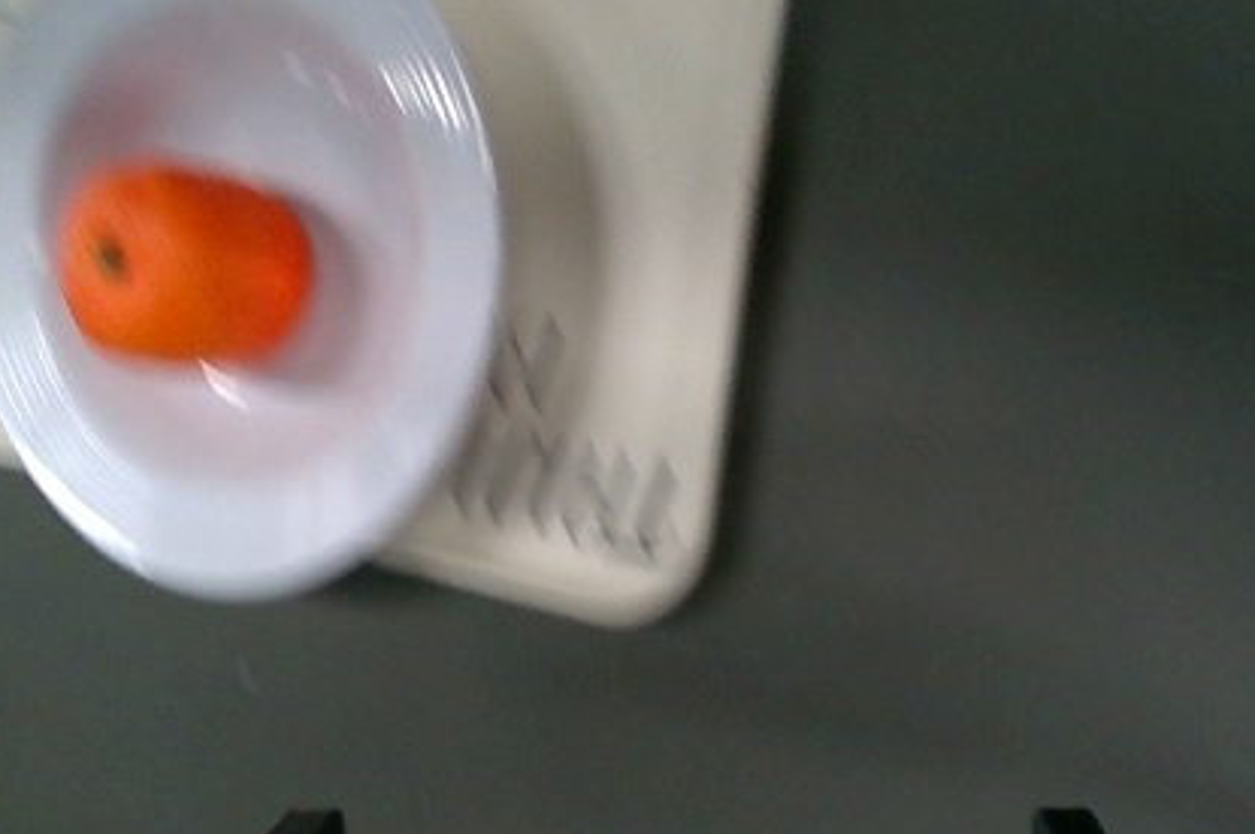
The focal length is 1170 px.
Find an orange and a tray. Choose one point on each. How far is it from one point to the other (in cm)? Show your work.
Orange: at (185, 264), depth ≈ 35.2 cm
Tray: at (660, 71), depth ≈ 34.9 cm
Gap in the image plane ≈ 15.5 cm
Depth gap = 35.2 - 34.9 = 0.3 cm
Straight-line distance = sqrt(gap in the image plane^2 + depth gap^2) = sqrt(15.5^2 + 0.3^2) = 15.5 cm
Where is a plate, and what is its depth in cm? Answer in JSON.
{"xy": [418, 164], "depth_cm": 35.9}
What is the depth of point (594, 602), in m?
0.367
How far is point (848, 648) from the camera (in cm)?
34.3
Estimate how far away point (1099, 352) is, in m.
0.313
